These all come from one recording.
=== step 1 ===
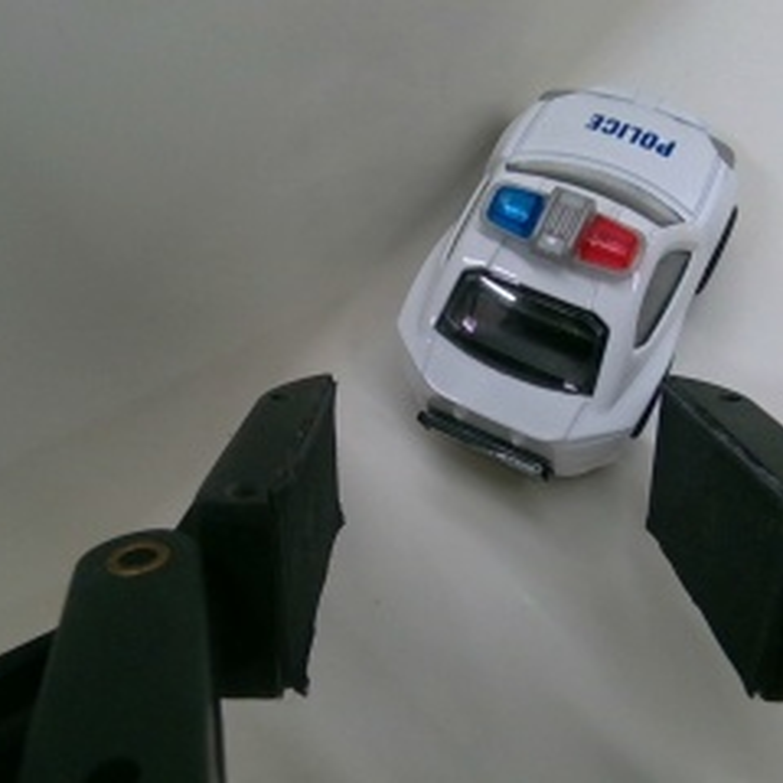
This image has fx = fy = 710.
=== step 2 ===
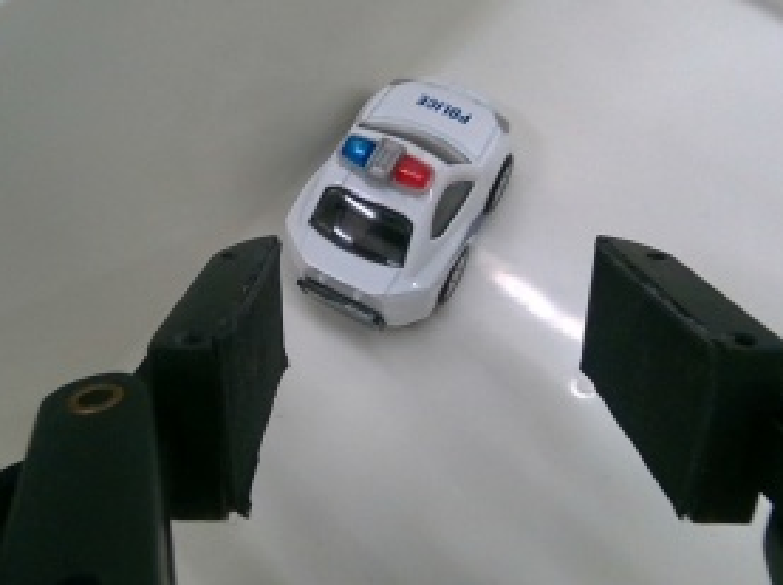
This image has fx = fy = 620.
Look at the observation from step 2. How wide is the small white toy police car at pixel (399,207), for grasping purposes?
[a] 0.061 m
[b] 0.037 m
[b] 0.037 m
